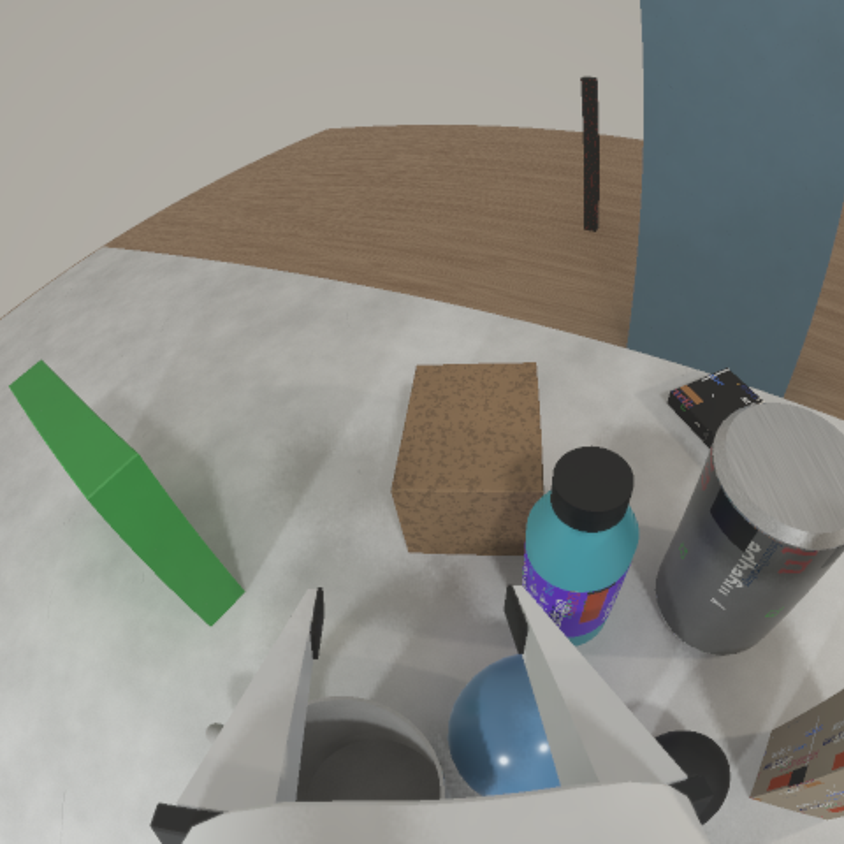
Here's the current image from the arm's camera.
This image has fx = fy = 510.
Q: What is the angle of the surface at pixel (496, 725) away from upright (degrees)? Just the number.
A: 65
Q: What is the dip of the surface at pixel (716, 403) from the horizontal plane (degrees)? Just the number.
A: 0
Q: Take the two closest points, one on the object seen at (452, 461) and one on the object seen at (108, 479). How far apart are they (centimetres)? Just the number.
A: 9.9
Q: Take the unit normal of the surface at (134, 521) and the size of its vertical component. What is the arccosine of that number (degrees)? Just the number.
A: 90
